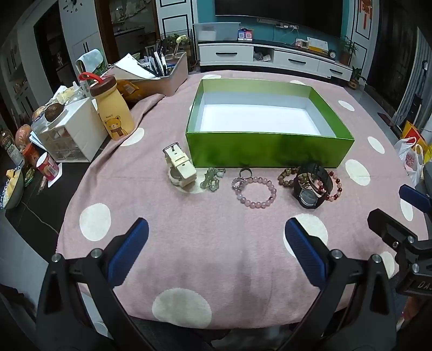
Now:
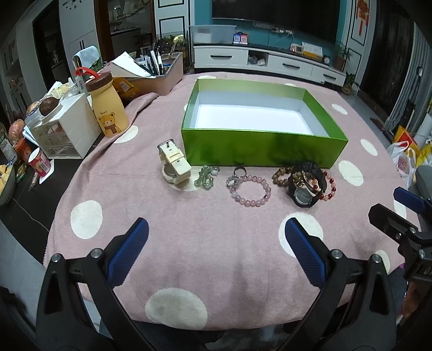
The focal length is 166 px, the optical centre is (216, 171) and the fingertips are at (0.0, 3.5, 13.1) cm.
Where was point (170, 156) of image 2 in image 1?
[175, 160]
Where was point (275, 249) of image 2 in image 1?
[279, 251]
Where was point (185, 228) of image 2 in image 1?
[191, 230]
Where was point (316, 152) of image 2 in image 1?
[322, 153]
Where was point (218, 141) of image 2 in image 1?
[223, 144]
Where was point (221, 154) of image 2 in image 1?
[226, 156]
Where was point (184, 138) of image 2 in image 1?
[189, 141]
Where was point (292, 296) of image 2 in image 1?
[294, 297]
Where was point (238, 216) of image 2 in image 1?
[243, 218]
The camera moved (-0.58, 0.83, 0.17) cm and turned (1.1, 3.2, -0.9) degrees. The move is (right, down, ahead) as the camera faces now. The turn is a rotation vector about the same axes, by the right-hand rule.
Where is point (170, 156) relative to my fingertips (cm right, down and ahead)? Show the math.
Same point in image 1: (175, 160)
Lens distortion: small
With the camera's turn undone = (175, 160) rotated by (-1.1, -3.2, 0.9) degrees = (165, 162)
Disparity in y = 162 - 156 = 6 px, too small to triangulate
Depth by eye: about 21.0 cm
Right of the camera: about -6.0 cm
Down from the camera: about -1.9 cm
From the fingertips = (right, down, depth) - fingertips = (-6.0, -1.9, 21.0) - (0.0, 3.5, 13.1) = (-6.0, -5.4, 7.9) cm
Between the fingers? no
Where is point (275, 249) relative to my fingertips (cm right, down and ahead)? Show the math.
Same point in image 1: (279, 251)
Lens distortion: too large to triangulate
Depth by eye: about 18.7 cm
Right of the camera: about 7.7 cm
Down from the camera: about 10.1 cm
From the fingertips = (right, down, depth) - fingertips = (7.7, 10.1, 18.7) - (0.0, 3.5, 13.1) = (7.7, 6.6, 5.6) cm
Between the fingers? no
